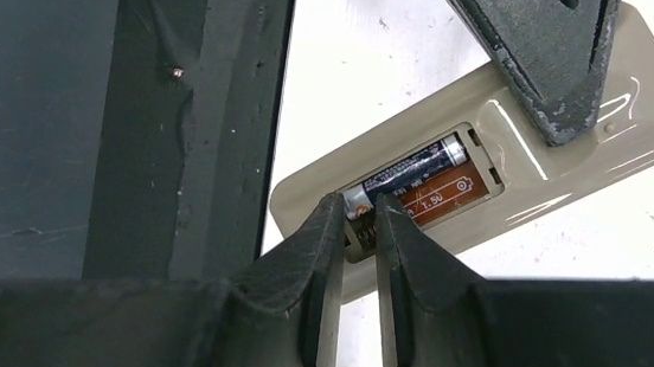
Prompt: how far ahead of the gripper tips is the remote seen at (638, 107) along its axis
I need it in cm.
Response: Approx. 0.6 cm.

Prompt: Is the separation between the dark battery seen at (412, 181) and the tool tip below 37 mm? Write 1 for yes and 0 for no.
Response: 1

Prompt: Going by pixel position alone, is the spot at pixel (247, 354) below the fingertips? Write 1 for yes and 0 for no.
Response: 1.

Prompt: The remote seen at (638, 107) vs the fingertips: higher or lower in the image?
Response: Higher.

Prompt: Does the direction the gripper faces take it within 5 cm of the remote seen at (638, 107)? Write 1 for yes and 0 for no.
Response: 0

